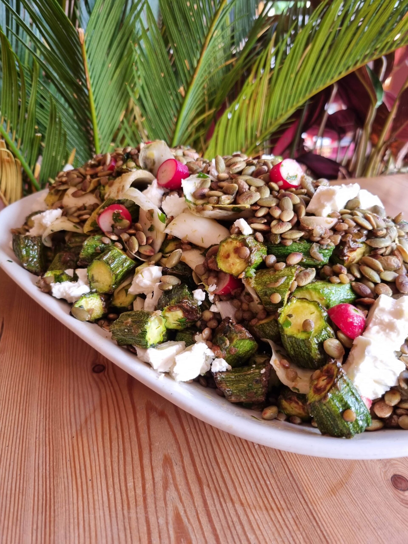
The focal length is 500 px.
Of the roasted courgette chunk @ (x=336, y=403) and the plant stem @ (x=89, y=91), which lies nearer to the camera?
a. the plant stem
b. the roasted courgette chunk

b

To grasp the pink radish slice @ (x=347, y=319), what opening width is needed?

2.3 centimeters.

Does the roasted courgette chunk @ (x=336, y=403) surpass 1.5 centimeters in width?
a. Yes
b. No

a

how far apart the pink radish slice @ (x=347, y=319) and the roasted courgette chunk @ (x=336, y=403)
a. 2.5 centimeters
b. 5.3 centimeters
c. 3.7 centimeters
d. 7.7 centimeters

b

